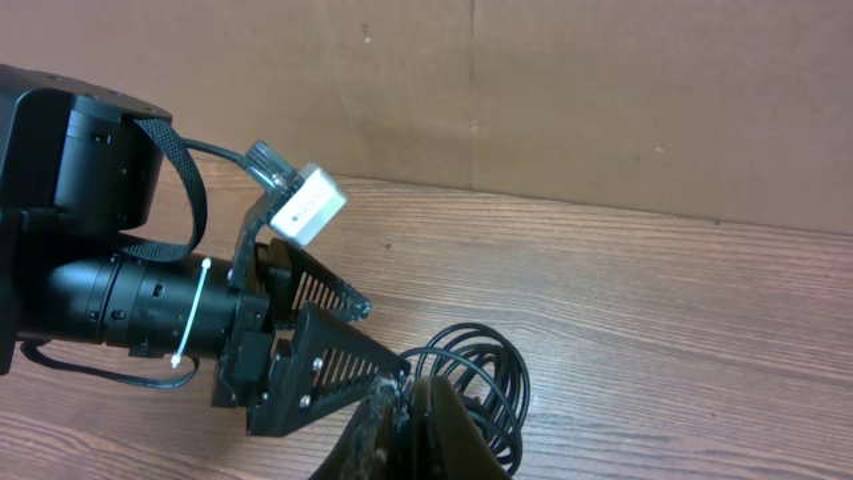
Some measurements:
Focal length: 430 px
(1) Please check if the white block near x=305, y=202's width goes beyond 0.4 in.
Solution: yes
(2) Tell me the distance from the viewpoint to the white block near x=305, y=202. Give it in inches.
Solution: Roughly 9.1 in.
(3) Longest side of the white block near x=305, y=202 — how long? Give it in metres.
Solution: That's around 0.041 m.
